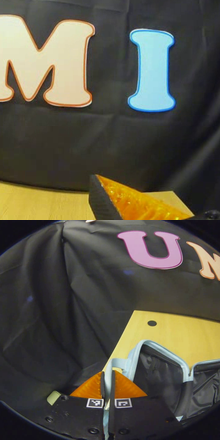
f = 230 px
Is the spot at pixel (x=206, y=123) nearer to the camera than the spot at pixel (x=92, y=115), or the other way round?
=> the spot at pixel (x=92, y=115)
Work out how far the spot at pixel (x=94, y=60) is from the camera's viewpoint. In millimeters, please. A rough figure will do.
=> around 731mm
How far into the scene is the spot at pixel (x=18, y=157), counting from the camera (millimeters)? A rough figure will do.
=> around 700mm
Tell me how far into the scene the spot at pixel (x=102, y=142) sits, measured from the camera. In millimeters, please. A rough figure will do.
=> around 761mm
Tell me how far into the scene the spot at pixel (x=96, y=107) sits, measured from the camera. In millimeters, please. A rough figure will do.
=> around 744mm
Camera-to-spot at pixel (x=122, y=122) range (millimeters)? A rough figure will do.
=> around 770mm
